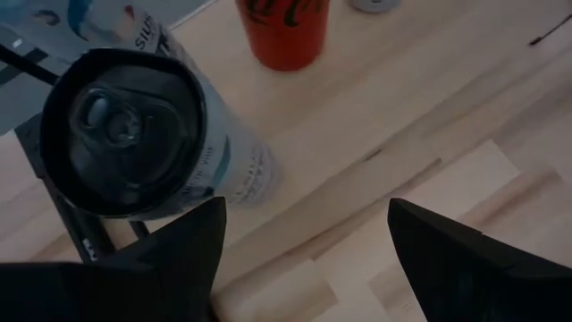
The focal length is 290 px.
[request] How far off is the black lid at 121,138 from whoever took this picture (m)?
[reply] 0.086 meters
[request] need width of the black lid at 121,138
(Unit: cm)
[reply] 4.9 centimeters
